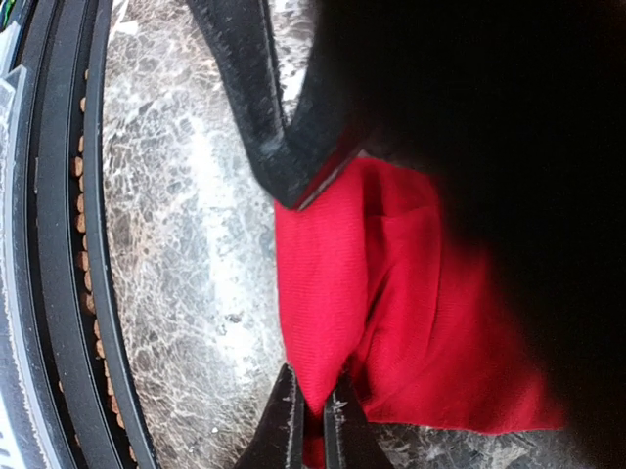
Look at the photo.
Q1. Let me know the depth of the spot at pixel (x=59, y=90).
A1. 10.6 centimeters

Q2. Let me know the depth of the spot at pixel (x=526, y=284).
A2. 8.6 centimeters

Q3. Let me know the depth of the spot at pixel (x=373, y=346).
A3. 8.5 centimeters

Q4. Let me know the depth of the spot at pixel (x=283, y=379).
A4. 6.0 centimeters

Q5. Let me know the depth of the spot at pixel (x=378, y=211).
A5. 8.7 centimeters

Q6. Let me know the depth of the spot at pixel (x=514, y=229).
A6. 8.8 centimeters

